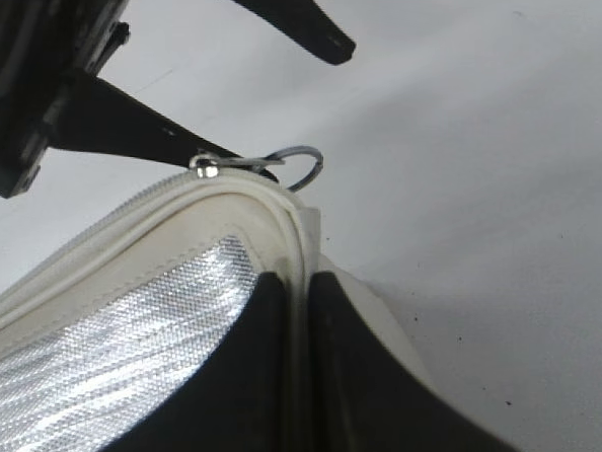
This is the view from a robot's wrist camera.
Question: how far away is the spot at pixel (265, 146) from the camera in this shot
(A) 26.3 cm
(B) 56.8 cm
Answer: (A)

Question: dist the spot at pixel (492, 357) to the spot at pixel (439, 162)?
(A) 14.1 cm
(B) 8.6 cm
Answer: (B)

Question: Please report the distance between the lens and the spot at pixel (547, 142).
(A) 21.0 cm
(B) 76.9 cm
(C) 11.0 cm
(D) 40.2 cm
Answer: (A)

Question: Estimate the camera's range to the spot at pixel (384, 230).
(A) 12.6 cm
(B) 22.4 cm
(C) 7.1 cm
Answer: (B)

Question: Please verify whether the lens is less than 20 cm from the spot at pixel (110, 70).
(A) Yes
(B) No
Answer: (B)

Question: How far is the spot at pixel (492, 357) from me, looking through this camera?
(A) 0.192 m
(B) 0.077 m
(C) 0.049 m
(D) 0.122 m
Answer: (A)

